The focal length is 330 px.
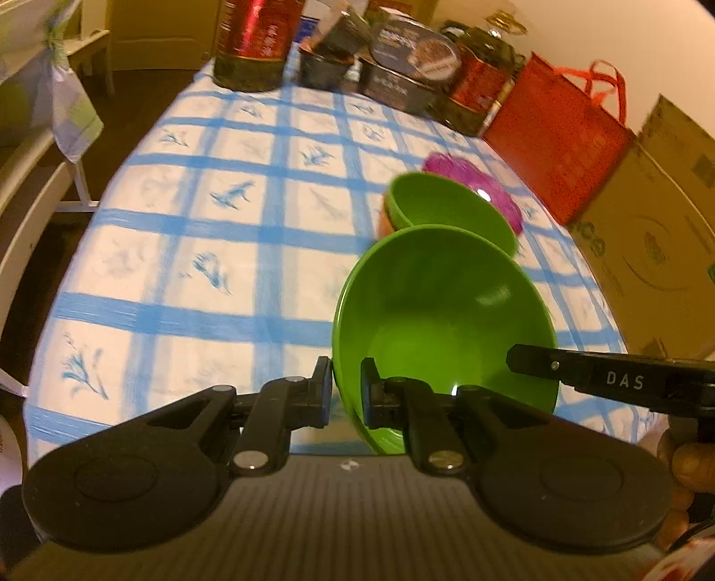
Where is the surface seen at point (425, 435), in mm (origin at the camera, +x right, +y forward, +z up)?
(18, 69, -35)

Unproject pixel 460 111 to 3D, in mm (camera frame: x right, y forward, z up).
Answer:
(271, 701, 419)

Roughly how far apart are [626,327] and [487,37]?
0.693 metres

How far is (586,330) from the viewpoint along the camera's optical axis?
44.3 cm

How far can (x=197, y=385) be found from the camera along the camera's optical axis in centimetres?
24.2

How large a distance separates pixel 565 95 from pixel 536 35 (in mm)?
1326

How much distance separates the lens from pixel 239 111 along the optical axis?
0.501 metres

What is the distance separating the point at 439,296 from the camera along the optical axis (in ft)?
0.714

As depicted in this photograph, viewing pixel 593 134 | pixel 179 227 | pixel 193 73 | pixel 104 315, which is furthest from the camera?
pixel 193 73

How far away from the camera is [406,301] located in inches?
8.44

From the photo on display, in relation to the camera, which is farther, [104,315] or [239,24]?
[239,24]

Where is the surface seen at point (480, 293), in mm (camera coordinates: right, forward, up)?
(88, 210, -7)

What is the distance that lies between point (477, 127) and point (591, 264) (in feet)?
1.431

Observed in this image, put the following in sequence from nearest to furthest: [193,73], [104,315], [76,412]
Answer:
[76,412], [104,315], [193,73]

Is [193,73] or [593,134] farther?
[193,73]

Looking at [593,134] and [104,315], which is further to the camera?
[593,134]

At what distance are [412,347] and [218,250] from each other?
0.221m

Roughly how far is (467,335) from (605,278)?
54.1 cm

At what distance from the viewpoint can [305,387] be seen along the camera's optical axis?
0.107 metres

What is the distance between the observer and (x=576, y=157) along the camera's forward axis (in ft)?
1.817

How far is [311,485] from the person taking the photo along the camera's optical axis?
0.176 ft

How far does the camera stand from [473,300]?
0.214 meters

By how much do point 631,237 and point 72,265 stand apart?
0.859m
